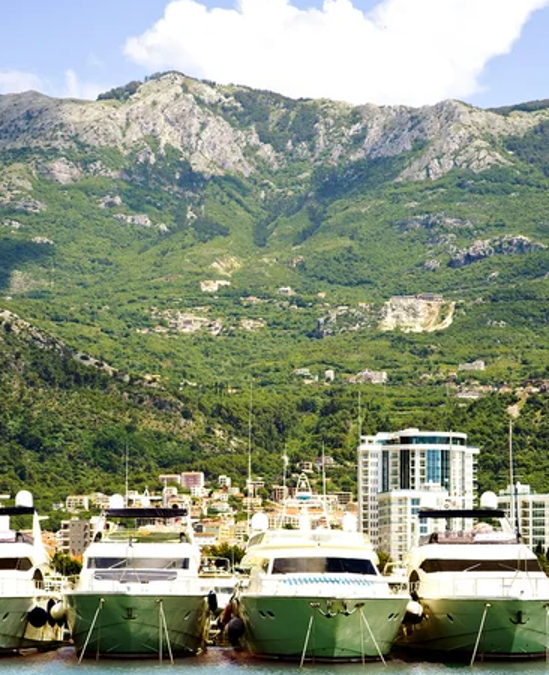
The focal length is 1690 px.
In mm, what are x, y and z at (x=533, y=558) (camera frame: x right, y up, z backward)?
(11841, -10130, -77242)

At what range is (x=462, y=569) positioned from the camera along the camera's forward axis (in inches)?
3024

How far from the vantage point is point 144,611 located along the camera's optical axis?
7128cm

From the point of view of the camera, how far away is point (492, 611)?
241 feet

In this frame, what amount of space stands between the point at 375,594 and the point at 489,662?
7.05m

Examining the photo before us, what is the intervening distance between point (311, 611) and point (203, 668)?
5.70 m

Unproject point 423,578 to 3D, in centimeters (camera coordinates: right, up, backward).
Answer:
(691, -1116, -7807)

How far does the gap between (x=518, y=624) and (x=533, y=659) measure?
2.59 metres

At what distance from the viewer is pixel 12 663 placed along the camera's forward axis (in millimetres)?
73377

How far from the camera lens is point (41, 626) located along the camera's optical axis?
259ft

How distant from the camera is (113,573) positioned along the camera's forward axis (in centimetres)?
7315

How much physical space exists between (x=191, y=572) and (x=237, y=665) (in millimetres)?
4819

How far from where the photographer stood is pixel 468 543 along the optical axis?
78.3 m

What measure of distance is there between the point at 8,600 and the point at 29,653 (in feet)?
17.0

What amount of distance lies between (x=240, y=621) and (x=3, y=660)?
11.5m

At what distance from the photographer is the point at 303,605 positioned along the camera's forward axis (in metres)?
69.2

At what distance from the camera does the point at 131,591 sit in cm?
7116

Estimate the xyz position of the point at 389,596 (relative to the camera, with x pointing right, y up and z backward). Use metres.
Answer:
(4.84, -10.91, -71.04)
